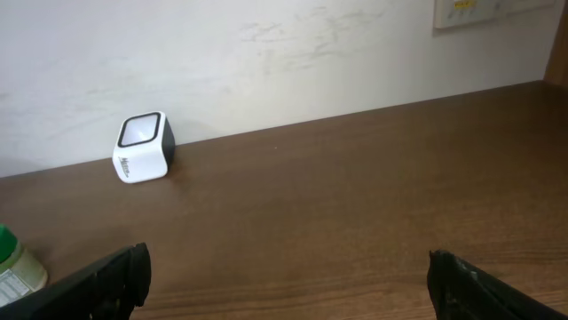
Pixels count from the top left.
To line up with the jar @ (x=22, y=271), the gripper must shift left.
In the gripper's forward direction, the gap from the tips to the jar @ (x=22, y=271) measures 158 millimetres.
